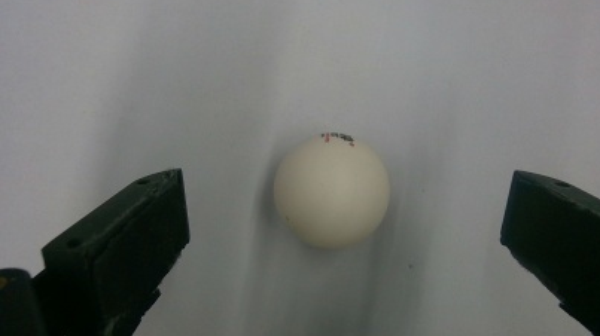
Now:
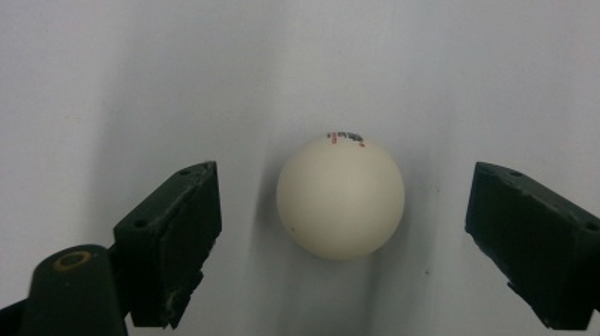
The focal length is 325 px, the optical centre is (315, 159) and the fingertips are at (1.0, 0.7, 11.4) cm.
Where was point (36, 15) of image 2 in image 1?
[47, 17]
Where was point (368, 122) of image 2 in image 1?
[364, 123]
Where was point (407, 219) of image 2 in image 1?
[393, 216]
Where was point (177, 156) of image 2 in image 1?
[180, 152]
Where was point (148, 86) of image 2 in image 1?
[154, 87]
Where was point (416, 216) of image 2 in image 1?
[402, 213]
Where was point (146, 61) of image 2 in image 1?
[153, 63]
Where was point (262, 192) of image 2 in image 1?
[262, 185]
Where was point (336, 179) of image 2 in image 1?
[327, 175]
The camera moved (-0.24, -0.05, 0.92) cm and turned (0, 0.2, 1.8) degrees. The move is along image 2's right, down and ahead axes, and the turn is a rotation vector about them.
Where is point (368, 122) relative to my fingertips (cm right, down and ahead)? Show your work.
Match in image 1: (364, 123)
Lens distortion: small
With the camera's turn undone = (364, 123) rotated by (0, -0.2, -1.8) degrees = (362, 122)
Parallax in x = 362 − 368 = -6 px, too small to triangulate
Depth by eye ≈ 12.9 cm
Right of the camera = (x − centre x) × depth / focal length = (368 − 315) × 12.9 / 325 = 2.1 cm
Down from the camera = (y − centre y) × depth / focal length = (122 − 159) × 12.9 / 325 = -1.5 cm
Offset = (right, down, depth) − fingertips = (2.1, -1.5, 12.9) − (1.0, 0.7, 11.4) = (1.1, -2.2, 1.5) cm
Is that point where the fingertips would close? no
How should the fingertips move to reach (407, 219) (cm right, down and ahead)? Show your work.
Match in image 1: (393, 216)
Lens distortion: small
With the camera's turn undone = (393, 216) rotated by (0, -0.2, -1.8) degrees = (394, 213)
Parallax in x = 394 − 407 = -13 px
Pixels from centre = 394 − 315 = 79 px
Depth = (focal length × move right − pixels from centre × move ahead) / parallax = (325 × (-0.24) − 79 × 0.92) / (-13) = (-78 − 72.68) / (-13) = -150.68 / (-13) = 11.6 cm
Right of the camera = (x − centre x) × depth / focal length = (407 − 315) × 11.6 / 325 = 3.3 cm
Down from the camera = (y − centre y) × depth / focal length = (219 − 159) × 11.6 / 325 = 2.1 cm
Offset = (right, down, depth) − fingertips = (3.3, 2.1, 11.6) − (1.0, 0.7, 11.4) = (2.3, 1.4, 0.2) cm
Is that point where the fingertips would close? maybe
